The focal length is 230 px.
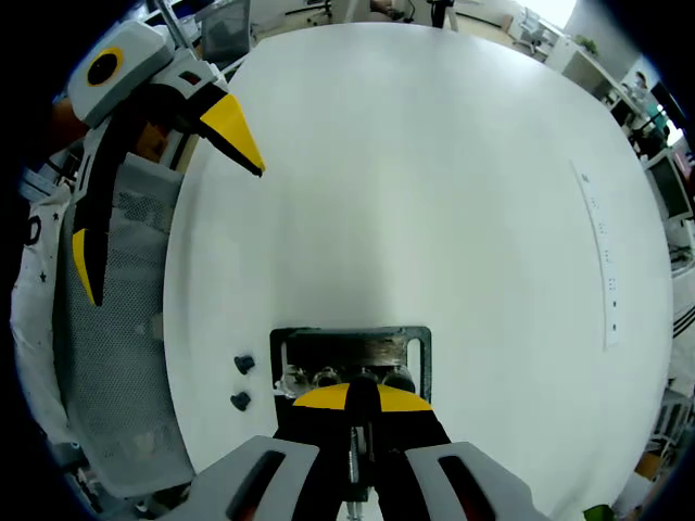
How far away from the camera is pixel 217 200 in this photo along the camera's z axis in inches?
8.56

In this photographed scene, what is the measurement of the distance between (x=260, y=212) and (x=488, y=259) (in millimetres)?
230

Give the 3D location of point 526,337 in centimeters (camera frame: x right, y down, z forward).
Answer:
(17.0, 6.2, 18.3)

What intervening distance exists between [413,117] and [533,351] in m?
0.298

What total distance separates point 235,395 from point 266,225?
0.171 metres

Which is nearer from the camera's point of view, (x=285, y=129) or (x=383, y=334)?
(x=383, y=334)

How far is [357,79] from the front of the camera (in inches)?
9.54

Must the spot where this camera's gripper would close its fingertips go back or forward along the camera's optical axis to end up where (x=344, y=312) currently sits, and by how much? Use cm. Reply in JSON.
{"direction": "forward", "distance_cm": 6.8}

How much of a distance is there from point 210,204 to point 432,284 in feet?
0.833

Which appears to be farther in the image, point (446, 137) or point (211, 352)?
point (446, 137)

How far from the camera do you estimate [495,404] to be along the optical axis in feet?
0.571

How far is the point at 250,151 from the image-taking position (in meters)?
0.084

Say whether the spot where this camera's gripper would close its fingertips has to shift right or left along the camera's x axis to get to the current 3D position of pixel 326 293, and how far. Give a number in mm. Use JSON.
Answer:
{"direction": "left", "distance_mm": 31}

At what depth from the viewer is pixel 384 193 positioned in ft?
0.688

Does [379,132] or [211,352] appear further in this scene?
[379,132]

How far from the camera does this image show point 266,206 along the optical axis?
21.2 centimetres

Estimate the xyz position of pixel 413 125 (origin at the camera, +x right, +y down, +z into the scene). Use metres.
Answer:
(0.065, -0.177, 0.223)

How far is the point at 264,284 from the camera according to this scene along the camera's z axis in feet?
0.657

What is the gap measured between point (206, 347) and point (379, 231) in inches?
8.24

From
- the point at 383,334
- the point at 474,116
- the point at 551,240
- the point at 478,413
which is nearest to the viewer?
the point at 383,334

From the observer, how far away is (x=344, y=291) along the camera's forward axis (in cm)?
19.7

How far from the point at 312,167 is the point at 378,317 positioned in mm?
163

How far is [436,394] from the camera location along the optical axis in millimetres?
180

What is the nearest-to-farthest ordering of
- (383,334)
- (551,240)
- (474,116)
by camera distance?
(383,334) → (551,240) → (474,116)

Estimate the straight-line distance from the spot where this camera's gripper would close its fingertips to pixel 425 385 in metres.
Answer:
0.081

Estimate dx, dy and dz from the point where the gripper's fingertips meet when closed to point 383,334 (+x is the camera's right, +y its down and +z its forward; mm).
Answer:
(13, -22, 25)

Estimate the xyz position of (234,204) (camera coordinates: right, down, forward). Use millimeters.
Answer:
(-134, -78, 215)
